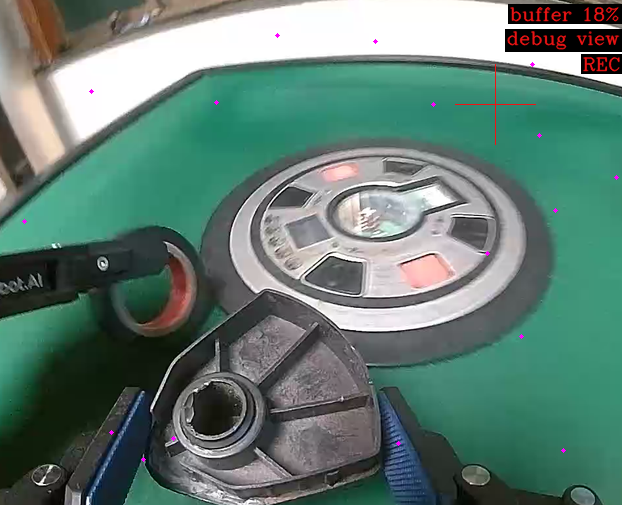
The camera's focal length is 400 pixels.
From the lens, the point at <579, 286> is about two hundred millimetres away.
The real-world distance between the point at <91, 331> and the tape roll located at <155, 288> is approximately fifty millimetres.
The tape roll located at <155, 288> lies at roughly two hundred forty millimetres from the camera.
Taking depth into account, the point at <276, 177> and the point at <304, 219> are seventy millimetres apart.
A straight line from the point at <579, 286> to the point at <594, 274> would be nineteen millimetres long.
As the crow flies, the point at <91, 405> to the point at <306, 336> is one hundred thirty-eight millimetres.
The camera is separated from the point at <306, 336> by one hundred twenty-one millimetres.
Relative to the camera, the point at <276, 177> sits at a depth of three hundred twenty-nine millimetres.
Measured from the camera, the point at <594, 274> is two hundred five millimetres away.
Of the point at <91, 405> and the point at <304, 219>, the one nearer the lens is the point at <91, 405>.
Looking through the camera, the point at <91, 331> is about two hundred twenty-one millimetres away.
